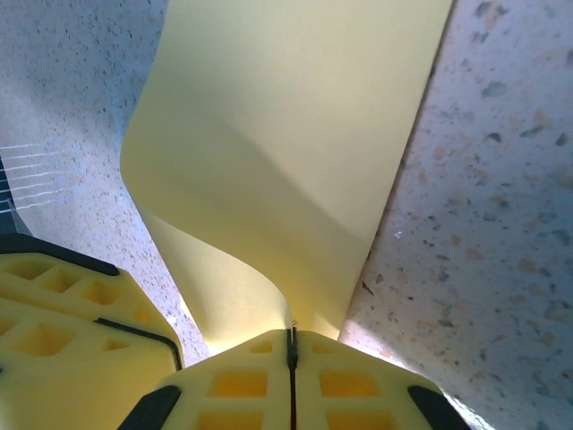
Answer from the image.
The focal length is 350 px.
Compute the x-y correction (tool frame, no approach) needed to point the gripper at the sheet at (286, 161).
A. left 0.2cm, up 4.4cm
B. left 0.2cm, down 4.4cm
A. left 0.2cm, up 4.4cm
How far does the TCP still need to travel forward to reach the level of the sheet?
A. 4.0cm
B. 2.4cm
B. 2.4cm
